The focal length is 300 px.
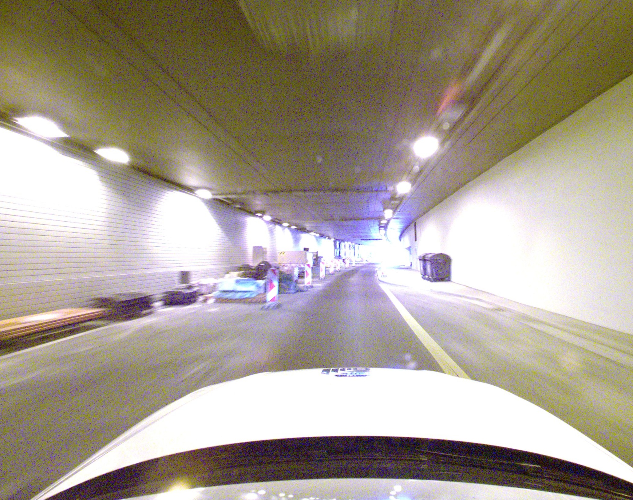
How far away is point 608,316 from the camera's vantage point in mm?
5111

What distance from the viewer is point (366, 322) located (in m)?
6.74

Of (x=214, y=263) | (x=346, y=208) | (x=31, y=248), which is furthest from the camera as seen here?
(x=346, y=208)

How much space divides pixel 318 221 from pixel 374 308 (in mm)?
17269

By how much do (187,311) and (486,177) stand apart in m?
10.6

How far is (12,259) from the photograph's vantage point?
672 centimetres

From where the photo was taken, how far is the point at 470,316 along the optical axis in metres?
6.93

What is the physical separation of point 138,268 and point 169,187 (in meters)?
3.44

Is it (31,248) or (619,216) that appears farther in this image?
(31,248)

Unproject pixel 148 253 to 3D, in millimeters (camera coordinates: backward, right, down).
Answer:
(-10696, -5668, 130)

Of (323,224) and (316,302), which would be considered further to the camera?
(323,224)

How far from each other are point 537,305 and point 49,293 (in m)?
11.8

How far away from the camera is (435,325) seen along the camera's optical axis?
20.5 feet

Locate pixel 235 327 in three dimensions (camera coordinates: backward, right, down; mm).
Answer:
(-6698, -1744, 1686)

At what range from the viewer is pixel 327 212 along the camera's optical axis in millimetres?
19951

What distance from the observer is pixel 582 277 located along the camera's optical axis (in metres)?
5.71

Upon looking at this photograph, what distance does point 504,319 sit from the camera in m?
6.55

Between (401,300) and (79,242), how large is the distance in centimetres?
934

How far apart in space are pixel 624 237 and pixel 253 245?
18234 mm

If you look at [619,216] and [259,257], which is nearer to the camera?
[619,216]

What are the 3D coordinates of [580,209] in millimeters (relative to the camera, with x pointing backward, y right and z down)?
(-5732, 5476, -841)

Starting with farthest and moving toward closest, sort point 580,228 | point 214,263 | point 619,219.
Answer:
point 214,263 → point 580,228 → point 619,219

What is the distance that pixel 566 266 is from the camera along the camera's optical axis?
6201 mm
